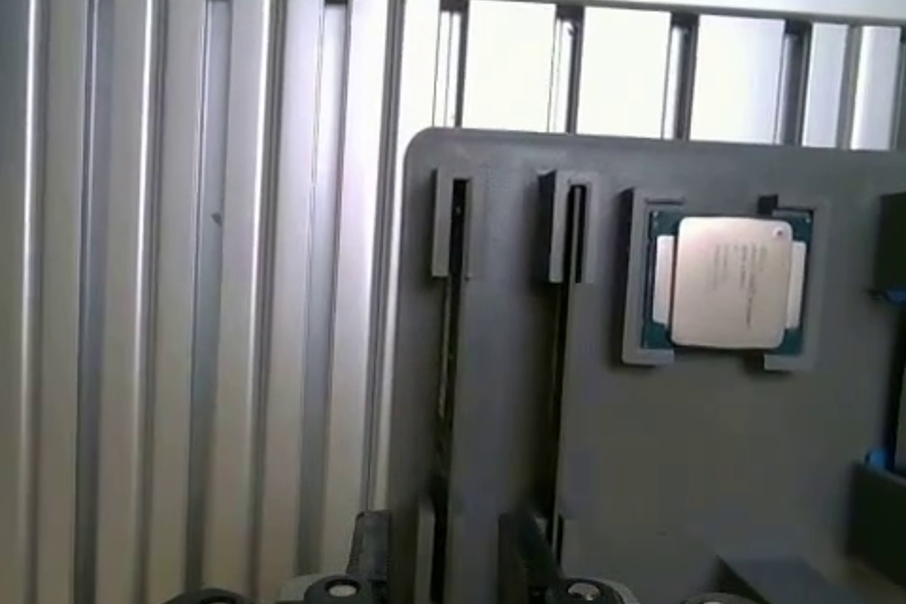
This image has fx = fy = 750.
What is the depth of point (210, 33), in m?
0.259
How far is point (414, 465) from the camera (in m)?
0.260
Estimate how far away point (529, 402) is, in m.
0.256
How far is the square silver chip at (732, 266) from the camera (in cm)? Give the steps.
Actual size ~ 4.2 cm
Opposite edges: (728, 348), (735, 218)
Size in pixels = sqrt((735 - 728)**2 + (348 - 218)**2) = 130 px
Distance = focal length * actual size / size in pixels = 750 * 4.2 / 130 = 24.2 cm
